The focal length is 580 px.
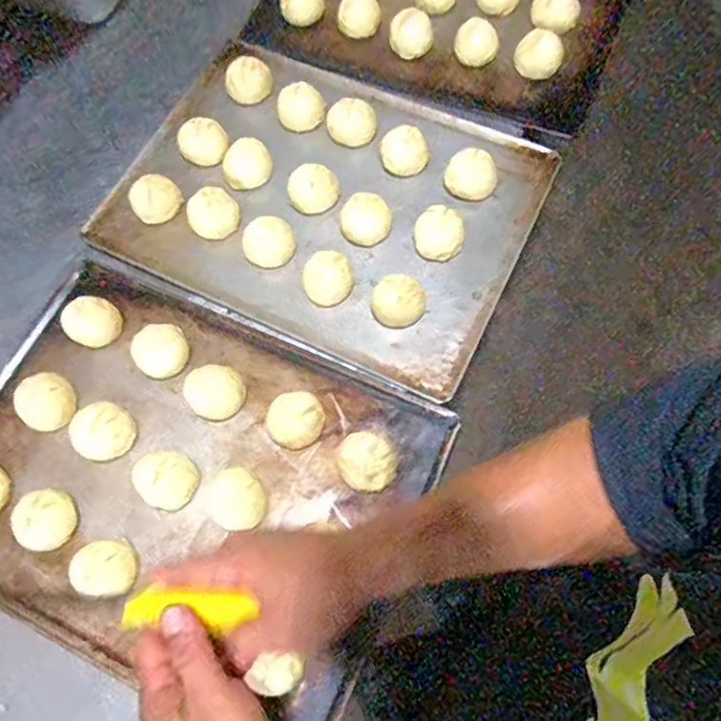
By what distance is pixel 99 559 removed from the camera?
50.2cm

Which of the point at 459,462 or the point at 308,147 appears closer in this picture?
the point at 459,462

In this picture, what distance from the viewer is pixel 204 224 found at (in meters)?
0.64

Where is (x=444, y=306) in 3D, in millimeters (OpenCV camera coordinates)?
(88, -56, 611)

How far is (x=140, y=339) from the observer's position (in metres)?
0.59

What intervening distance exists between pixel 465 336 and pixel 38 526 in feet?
1.43

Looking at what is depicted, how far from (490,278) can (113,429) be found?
1.335ft

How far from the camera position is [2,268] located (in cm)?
68.6

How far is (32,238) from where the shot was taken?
2.283ft

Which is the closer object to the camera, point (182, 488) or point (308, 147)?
point (182, 488)

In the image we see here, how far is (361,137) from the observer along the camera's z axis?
673mm

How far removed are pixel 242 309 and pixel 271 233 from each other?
8.7cm

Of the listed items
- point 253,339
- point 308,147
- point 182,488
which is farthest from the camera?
point 308,147

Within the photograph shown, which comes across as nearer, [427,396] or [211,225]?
[427,396]

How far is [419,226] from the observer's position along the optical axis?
624 mm

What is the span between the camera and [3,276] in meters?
0.69

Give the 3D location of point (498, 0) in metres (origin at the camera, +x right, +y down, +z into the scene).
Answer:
(0.176, -0.460, 0.747)

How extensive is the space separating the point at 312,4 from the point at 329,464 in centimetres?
59.3

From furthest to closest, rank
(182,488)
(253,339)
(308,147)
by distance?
(308,147)
(253,339)
(182,488)

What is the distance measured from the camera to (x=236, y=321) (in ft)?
2.03

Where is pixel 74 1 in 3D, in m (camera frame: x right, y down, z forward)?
(-0.368, -0.463, 0.753)

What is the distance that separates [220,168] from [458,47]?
333 millimetres

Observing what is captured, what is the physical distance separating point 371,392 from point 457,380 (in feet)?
0.28
